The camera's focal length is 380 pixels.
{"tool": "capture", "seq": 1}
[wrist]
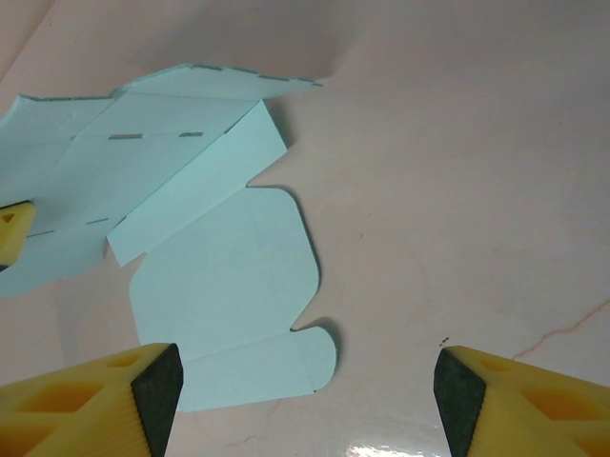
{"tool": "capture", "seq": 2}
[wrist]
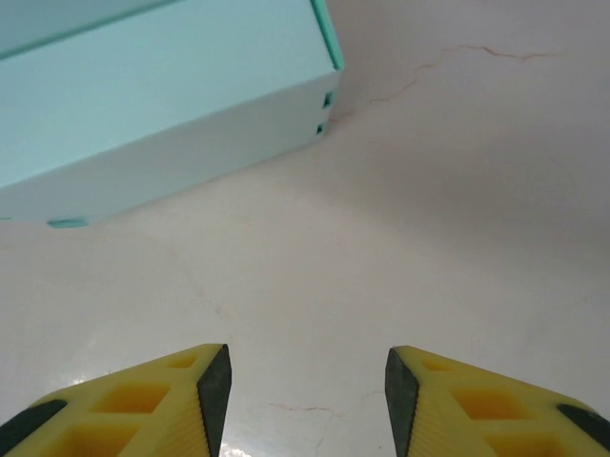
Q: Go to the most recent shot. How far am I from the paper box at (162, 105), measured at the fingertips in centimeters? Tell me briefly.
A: 9.3cm, roughly.
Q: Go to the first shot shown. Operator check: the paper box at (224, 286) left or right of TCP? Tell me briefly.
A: Left, judging by the image.
